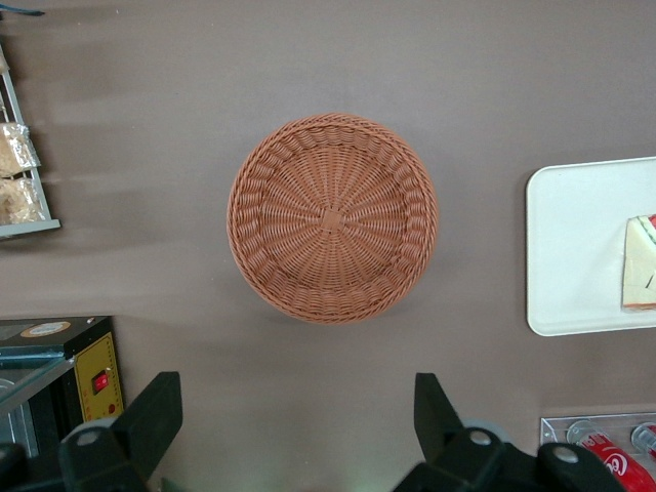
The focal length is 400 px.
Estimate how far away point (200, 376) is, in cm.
65.6
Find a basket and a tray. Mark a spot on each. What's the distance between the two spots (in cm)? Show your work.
Basket: at (331, 217), depth: about 59.5 cm
Tray: at (574, 246), depth: about 60.6 cm
Gap across the image: about 37.5 cm
Depth gap = 60.6 - 59.5 = 1.1 cm
Straight-line distance = sqrt(gap across the image^2 + depth gap^2) = sqrt(37.5^2 + 1.1^2) = 37.5 cm
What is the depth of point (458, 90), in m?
0.570
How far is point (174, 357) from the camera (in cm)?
65.1
